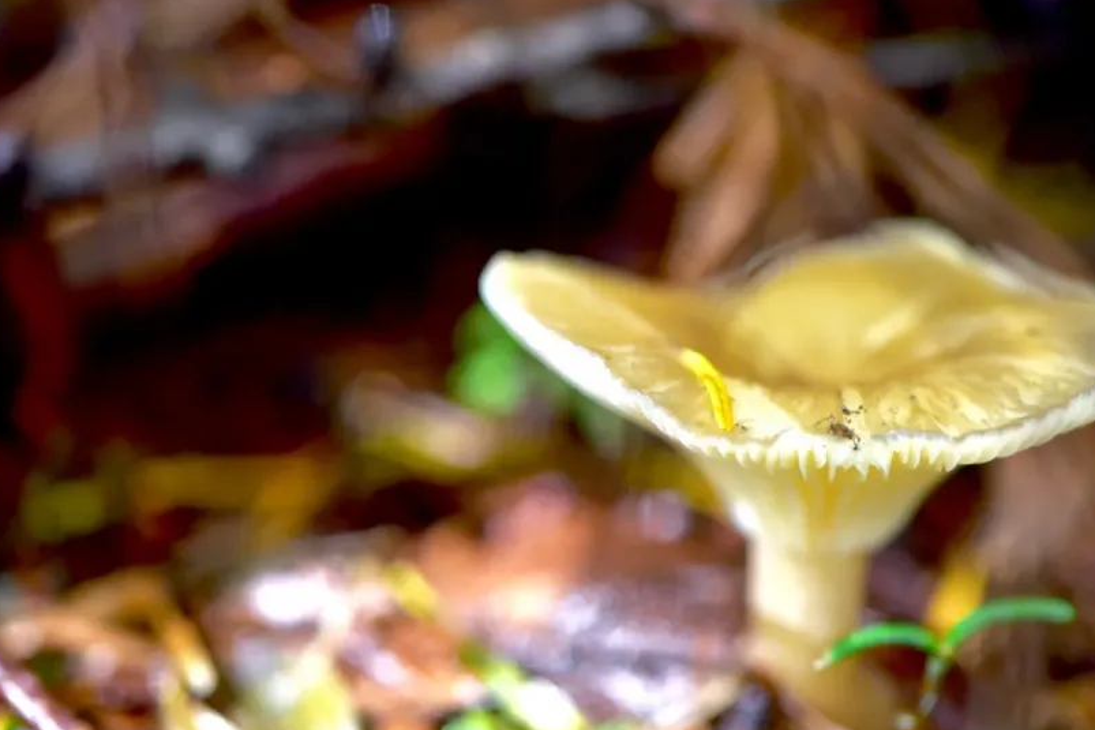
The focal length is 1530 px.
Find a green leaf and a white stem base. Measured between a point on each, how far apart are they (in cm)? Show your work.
Green leaf: pixel (1007, 616), depth ~ 12.6 cm
White stem base: pixel (820, 594), depth ~ 14.1 cm
Gap across the image ~ 1.2 cm
Depth gap = 14.1 - 12.6 = 1.5 cm
Distance = sqrt(gap across the image**2 + depth gap**2) = sqrt(1.2**2 + 1.5**2) = 1.9 cm
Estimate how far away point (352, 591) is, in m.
0.163
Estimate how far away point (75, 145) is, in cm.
17.5
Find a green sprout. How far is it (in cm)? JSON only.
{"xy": [936, 673], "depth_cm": 12.5}
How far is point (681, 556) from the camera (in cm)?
17.0
